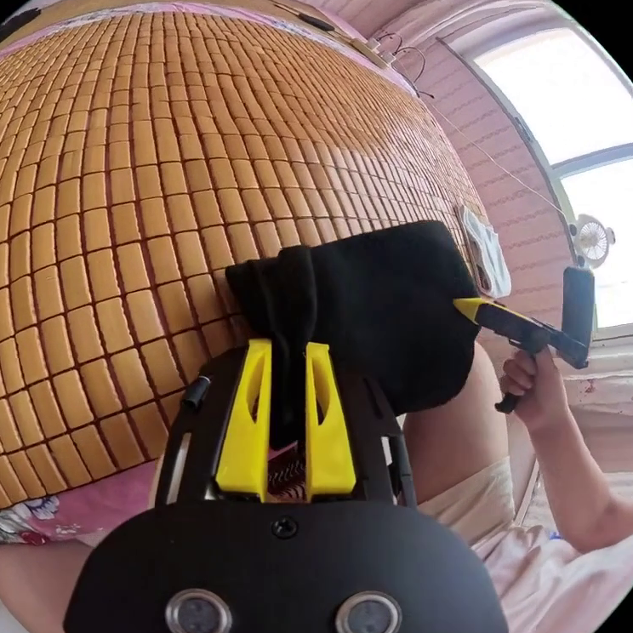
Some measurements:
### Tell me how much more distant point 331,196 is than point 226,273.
~10.4 cm.

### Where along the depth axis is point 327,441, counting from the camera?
~7.0 cm.

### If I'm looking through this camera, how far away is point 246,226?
~21.8 cm.

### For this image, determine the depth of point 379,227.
~33.8 cm.

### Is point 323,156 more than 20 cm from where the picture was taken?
Yes.

